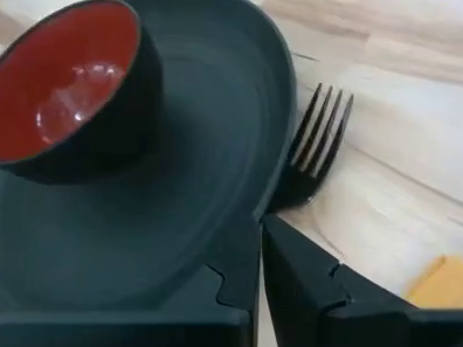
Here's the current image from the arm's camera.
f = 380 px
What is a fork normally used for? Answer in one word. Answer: Eating
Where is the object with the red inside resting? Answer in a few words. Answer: On the dark plate
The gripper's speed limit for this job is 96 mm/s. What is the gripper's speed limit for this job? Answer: The gripper's speed limit is 96 mm/s.
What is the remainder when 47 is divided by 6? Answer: The remainder is 5.
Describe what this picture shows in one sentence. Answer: A dark bowl with a shiny red inside sits on a dark plate beside a fork on a light wooden surface, with black gripper fingers at the bottom and part of an orange-yellow item at the right edge.
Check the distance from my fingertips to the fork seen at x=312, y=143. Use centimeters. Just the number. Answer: 10.8
